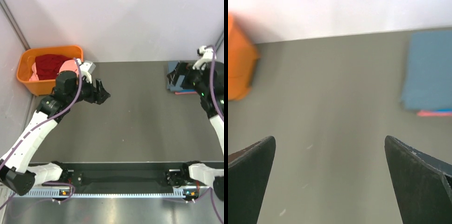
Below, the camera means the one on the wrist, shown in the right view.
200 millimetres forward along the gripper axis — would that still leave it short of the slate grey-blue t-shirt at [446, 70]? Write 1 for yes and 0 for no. 1
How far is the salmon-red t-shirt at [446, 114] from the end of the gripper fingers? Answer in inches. 16.1 inches.
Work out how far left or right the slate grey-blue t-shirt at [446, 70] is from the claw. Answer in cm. Right by 29.3 centimetres.
